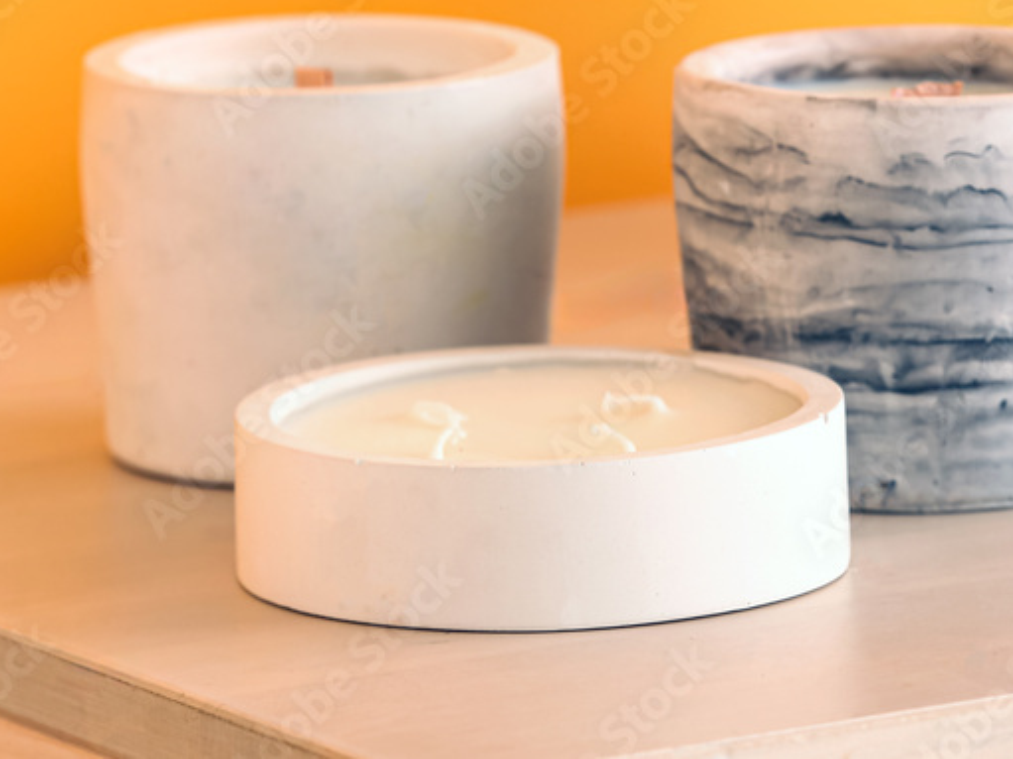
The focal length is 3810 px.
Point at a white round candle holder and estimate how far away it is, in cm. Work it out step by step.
Position in the image: (540, 508)
Edges: (236, 514), (843, 502)
Span in the image = sqrt((843 - 236)**2 + (514 - 502)**2) = 607 px
Real span ~ 10.9 cm
Depth = focal length * real span / span in the image = 3810 * 10.9 / 607 = 68.4 cm
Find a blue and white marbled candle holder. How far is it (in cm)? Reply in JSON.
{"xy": [934, 248], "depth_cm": 73.2}
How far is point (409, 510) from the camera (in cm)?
67.8
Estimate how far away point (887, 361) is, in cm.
74.0
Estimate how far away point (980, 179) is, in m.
0.73
